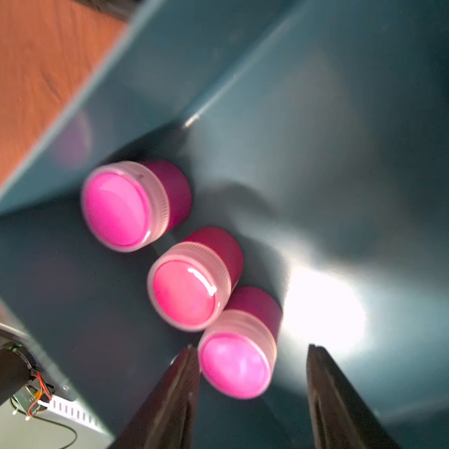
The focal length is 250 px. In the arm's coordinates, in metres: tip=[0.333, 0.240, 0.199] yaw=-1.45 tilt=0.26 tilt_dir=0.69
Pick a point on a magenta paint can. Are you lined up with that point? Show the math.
Magenta paint can: at (193, 278)
Spot straight below the gripper: (269, 302)
Error right in the picture ≈ -0.030 m
Error up in the picture ≈ 0.025 m
Picture right, in the arm's axes = (cos(yaw), sin(yaw)) = (cos(-1.45), sin(-1.45)) = (0.121, -0.993)
Picture up, in the arm's axes = (-sin(yaw), cos(yaw)) = (0.993, 0.121)
Move = error right * picture right + error up * picture up = -0.030 * (0.121, -0.993) + 0.025 * (0.993, 0.121) = (0.021, 0.033) m
Target = tip + move = (0.333, 0.240) + (0.021, 0.033) = (0.354, 0.273) m
Distance to move = sqrt(0.021^2 + 0.033^2) = 0.039 m
Lined up (within 0.02 m)? 0.039 >= 0.02, so no
